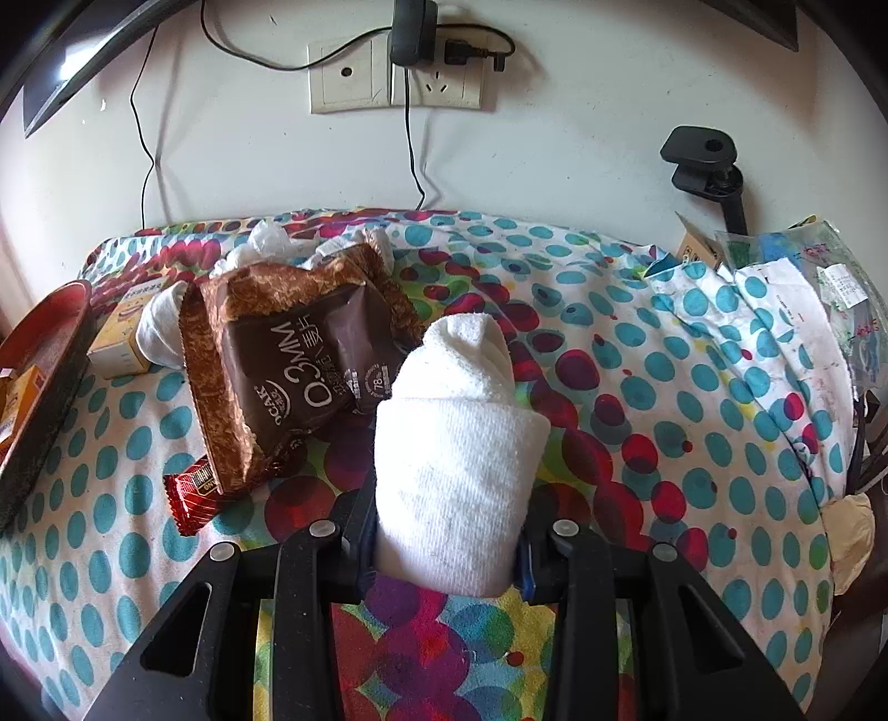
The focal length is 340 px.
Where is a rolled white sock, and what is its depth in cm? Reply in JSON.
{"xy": [455, 444], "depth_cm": 8.1}
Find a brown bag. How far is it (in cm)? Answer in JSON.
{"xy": [300, 355], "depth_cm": 13.6}
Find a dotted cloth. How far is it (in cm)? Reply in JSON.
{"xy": [639, 344], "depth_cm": 20.4}
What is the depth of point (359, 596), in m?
0.07
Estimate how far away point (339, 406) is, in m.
0.14
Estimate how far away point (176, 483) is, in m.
0.11
